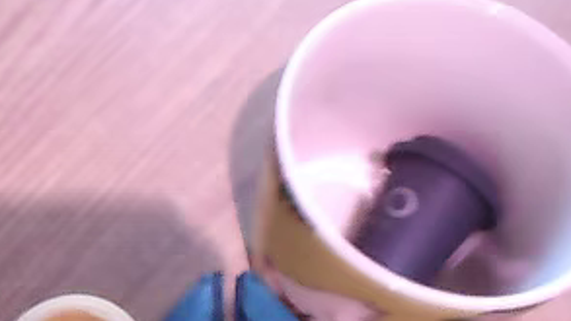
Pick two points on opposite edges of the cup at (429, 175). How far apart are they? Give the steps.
Real size ≈ 7.9 cm
Edges: (298, 44), (553, 299)
Size in pixels = √((553 − 298)² + (299 − 44)²) = 361 px
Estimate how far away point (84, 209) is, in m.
0.271
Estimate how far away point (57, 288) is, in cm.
25.8
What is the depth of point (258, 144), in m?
0.288
